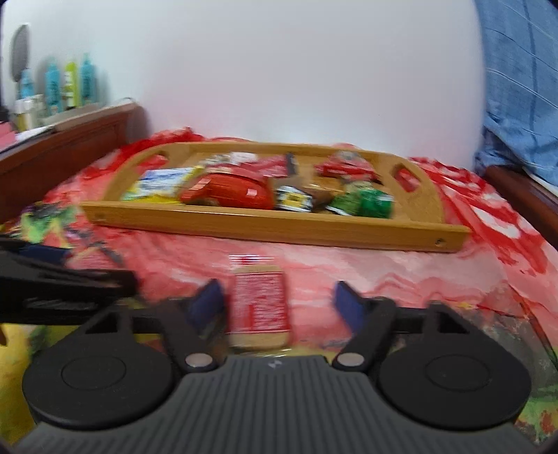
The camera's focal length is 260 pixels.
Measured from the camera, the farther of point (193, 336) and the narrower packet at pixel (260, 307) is the narrower packet at pixel (260, 307).
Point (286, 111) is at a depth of 59.8 cm.
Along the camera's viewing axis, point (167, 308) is 8.4 cm out.
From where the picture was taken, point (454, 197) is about 28.8 cm away.
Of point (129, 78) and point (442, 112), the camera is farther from point (129, 78).
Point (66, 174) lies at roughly 42.0 cm from the camera.
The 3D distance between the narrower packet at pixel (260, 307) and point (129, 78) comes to 79.7 cm.
